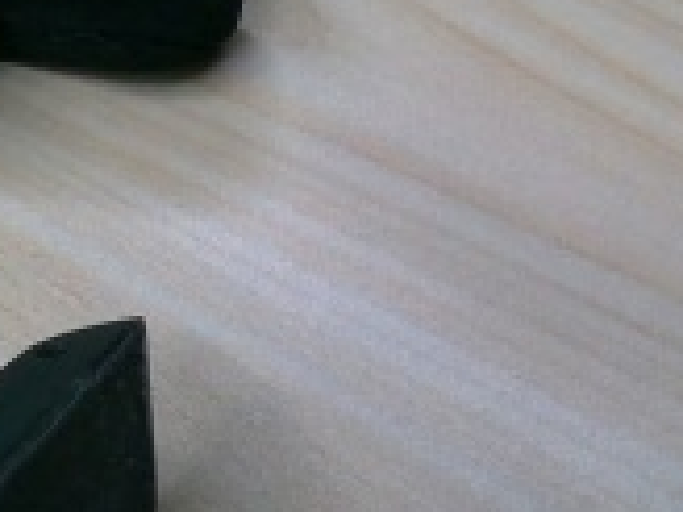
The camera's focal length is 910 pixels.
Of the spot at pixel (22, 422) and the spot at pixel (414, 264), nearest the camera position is the spot at pixel (22, 422).
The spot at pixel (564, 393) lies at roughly 10.9 centimeters from the camera.
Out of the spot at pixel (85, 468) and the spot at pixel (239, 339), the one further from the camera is the spot at pixel (239, 339).
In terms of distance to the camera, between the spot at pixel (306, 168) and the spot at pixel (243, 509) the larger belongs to the spot at pixel (306, 168).
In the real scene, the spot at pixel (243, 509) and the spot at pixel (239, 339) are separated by 2.2 centimeters, point to point.
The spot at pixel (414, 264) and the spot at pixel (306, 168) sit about 2.2 centimeters from each other.
